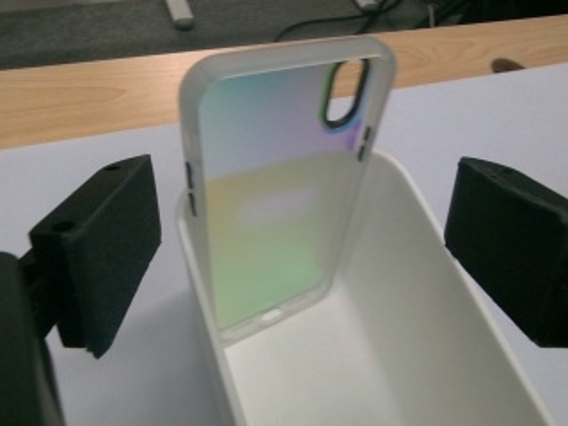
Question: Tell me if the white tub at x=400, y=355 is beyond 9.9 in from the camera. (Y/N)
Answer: N.

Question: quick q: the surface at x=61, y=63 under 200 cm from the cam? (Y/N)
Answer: Y.

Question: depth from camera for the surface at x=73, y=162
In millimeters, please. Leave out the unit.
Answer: 242

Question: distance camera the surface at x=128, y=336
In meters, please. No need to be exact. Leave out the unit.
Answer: 0.20

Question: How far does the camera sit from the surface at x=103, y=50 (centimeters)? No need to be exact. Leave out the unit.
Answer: 119

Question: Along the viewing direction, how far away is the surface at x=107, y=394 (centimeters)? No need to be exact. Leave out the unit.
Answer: 18

